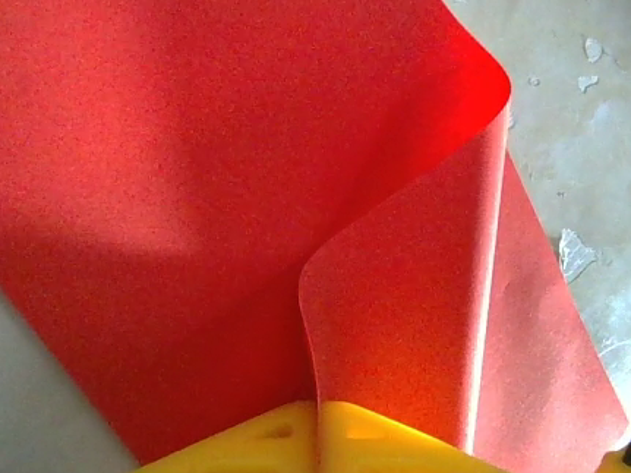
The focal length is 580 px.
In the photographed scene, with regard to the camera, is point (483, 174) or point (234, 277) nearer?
point (234, 277)

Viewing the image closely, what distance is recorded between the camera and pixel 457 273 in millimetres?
113

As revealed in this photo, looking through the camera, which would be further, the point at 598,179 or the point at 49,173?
the point at 598,179

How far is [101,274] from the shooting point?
3.04 inches

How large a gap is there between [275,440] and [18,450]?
1.28 inches

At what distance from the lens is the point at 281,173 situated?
0.094 m

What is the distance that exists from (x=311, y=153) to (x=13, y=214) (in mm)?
47

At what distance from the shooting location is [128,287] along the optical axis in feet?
0.260

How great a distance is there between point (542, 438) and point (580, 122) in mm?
81

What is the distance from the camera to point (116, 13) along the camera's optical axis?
79 mm

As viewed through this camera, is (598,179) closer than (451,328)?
No

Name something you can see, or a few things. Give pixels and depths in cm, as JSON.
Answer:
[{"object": "sheet", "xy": [148, 129], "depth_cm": 8.1}]

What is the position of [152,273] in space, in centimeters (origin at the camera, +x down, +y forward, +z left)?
(0.5, 8.1, 2.3)

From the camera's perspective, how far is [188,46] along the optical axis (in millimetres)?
85

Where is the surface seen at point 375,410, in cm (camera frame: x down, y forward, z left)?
(3.1, 10.2, -1.1)

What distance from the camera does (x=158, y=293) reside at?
0.268ft

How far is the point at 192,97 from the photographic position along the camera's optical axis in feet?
0.280
